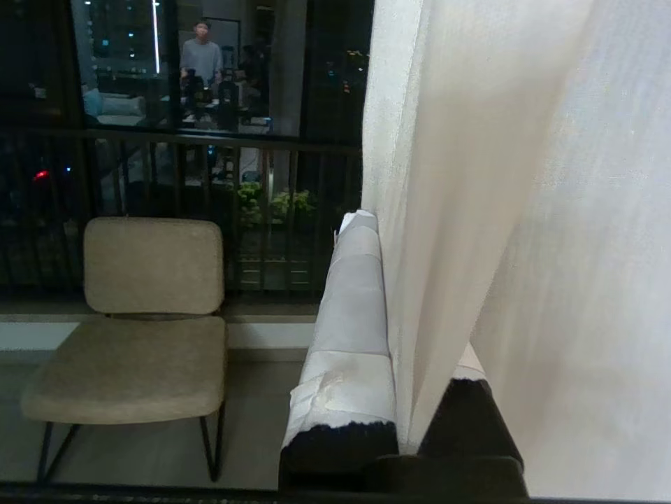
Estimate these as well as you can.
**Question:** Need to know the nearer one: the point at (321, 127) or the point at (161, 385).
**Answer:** The point at (161, 385)

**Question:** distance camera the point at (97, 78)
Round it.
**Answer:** 1.7m

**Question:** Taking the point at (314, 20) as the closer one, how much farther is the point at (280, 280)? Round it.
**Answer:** 0.4m

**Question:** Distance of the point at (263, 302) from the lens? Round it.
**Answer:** 2.1m

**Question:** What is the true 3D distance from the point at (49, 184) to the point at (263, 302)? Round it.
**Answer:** 1.0m

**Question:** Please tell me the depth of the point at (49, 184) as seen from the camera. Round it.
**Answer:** 1.8m

